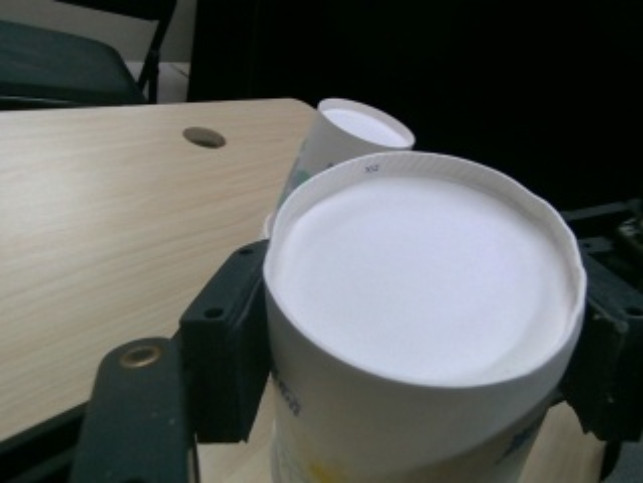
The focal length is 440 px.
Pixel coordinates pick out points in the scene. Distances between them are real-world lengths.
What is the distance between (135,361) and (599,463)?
0.392m

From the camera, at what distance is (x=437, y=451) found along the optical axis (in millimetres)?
65

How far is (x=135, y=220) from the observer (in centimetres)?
38.4

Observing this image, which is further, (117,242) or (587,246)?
(117,242)

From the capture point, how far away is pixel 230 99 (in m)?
1.633

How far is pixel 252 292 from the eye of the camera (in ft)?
0.268

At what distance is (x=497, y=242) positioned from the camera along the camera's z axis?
0.085m

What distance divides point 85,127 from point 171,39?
1469 millimetres

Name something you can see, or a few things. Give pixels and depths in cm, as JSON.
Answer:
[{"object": "held cup", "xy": [358, 129], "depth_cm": 21.7}]

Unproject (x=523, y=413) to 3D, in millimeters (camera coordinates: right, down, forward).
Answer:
(32, 27, 66)

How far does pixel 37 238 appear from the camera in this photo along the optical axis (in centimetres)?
33.6

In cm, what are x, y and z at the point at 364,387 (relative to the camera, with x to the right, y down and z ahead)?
(0.6, 2.1, 6.3)

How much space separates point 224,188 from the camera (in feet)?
1.522

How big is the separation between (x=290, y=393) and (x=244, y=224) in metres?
0.356

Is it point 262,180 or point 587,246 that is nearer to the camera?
point 587,246

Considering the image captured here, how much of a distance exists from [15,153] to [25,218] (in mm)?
91

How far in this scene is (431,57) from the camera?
1066 millimetres

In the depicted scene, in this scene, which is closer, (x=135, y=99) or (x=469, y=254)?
(x=469, y=254)
